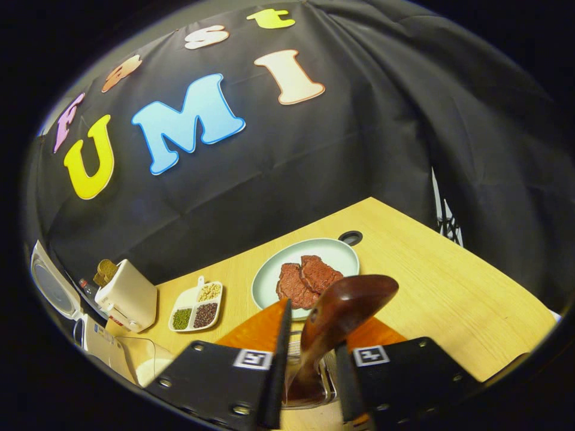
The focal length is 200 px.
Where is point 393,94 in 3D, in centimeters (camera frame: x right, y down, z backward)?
(34.2, -47.0, -45.7)

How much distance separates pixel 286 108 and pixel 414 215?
613mm

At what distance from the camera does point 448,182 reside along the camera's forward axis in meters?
0.481

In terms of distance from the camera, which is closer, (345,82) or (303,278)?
(303,278)

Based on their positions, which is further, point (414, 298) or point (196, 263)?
point (196, 263)

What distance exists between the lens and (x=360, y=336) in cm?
8.1

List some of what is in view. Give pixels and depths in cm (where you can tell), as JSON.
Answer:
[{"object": "chopstick holder", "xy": [311, 395]}, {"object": "wooden spoon", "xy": [341, 311], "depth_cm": 6.5}]

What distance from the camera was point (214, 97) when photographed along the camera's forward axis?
48.1cm

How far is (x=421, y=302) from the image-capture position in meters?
0.187

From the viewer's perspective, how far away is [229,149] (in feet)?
1.789

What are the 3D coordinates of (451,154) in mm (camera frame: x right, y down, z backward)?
(495, -222, -406)

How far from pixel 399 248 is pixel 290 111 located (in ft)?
1.727

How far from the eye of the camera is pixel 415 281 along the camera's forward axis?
224mm

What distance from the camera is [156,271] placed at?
598mm

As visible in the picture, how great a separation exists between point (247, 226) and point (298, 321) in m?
0.428

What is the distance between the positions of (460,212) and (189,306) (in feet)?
2.913

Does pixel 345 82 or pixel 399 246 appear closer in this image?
pixel 399 246

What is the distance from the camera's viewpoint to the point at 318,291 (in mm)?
266
